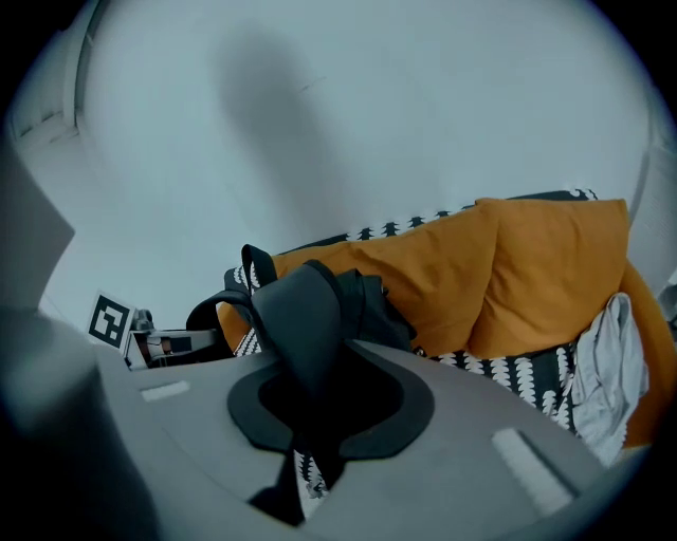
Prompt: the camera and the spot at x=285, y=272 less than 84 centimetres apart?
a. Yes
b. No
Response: a. Yes

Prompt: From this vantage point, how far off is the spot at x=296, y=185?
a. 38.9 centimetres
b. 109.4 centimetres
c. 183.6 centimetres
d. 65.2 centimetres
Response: a. 38.9 centimetres

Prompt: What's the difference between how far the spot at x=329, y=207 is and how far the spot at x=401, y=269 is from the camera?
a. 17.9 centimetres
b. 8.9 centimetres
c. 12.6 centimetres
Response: a. 17.9 centimetres

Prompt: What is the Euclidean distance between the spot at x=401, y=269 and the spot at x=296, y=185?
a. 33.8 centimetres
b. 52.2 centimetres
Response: a. 33.8 centimetres

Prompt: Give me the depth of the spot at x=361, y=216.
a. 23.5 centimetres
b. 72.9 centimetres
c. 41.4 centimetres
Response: c. 41.4 centimetres

